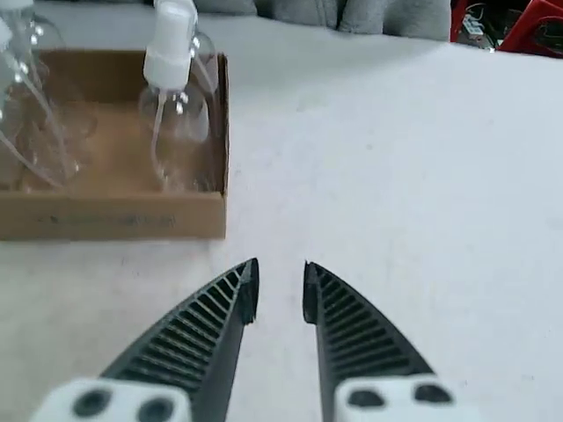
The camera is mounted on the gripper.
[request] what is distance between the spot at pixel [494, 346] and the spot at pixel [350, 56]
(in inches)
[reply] 13 inches.
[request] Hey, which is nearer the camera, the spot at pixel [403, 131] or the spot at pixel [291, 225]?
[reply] The spot at pixel [291, 225].
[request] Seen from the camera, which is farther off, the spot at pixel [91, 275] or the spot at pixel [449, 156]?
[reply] The spot at pixel [449, 156].
